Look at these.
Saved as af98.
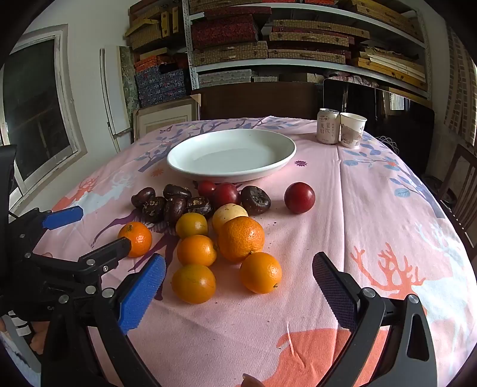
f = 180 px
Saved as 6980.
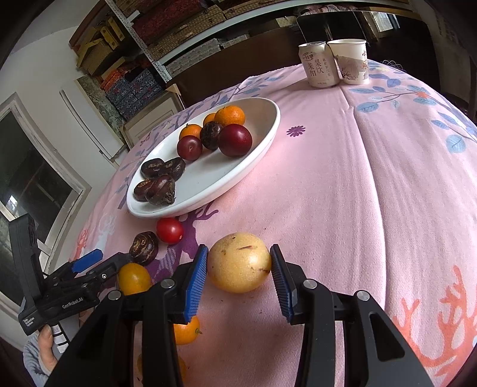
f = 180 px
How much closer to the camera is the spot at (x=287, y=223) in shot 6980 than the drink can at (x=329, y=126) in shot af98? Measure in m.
0.254
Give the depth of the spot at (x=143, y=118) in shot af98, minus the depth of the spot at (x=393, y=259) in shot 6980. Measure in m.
1.193
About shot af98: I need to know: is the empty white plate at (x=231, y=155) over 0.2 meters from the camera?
yes
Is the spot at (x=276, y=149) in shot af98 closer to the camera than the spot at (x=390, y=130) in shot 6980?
no
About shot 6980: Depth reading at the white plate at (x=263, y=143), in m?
0.164
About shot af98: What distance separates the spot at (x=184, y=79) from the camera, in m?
1.183
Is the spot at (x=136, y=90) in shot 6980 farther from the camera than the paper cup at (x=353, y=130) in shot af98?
yes
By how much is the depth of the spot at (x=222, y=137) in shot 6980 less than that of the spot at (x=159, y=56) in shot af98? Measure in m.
0.915
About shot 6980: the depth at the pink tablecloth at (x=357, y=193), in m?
0.127
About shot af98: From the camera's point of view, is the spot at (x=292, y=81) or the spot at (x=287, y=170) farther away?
spot at (x=292, y=81)
